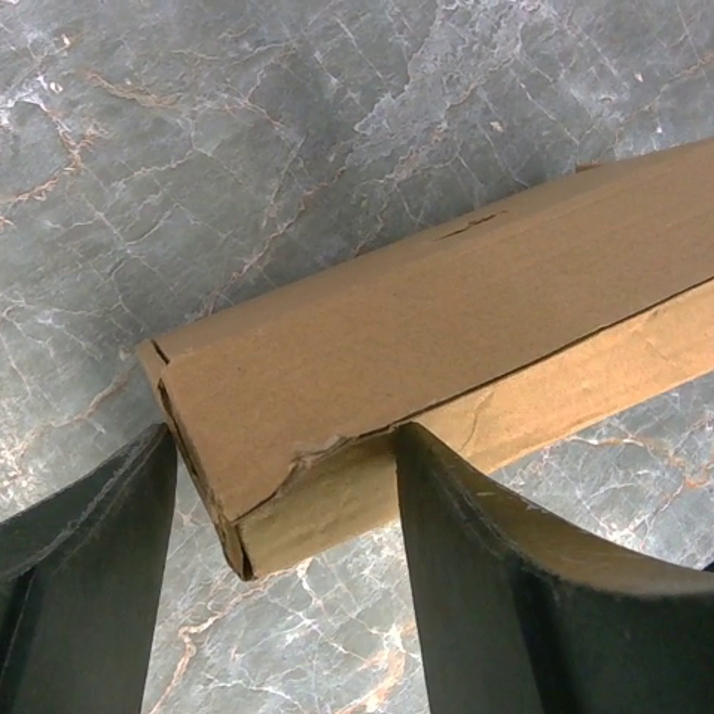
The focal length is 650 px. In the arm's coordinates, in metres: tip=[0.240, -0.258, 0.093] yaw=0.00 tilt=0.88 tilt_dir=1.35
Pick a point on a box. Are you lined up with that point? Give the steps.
Box: pixel (521, 320)
Spot straight below the gripper: (284, 439)
Gap right in the picture ~ 0.049 m
Gap up in the picture ~ 0.027 m
Picture right, in the arm's axes = (cos(yaw), sin(yaw)) = (cos(0.00), sin(0.00)) = (1.000, 0.000)
Picture up, in the arm's axes = (-sin(yaw), cos(yaw)) = (0.000, 1.000)
Move = gap right * picture right + gap up * picture up = 0.049 * (1.000, 0.000) + 0.027 * (0.000, 1.000) = (0.049, 0.027) m
Target = tip + move = (0.240, -0.258) + (0.049, 0.027) = (0.289, -0.231) m
Length of the move = sqrt(0.049**2 + 0.027**2) = 0.056 m
Lined up (within 0.02 m)? 0.056 >= 0.02, so no
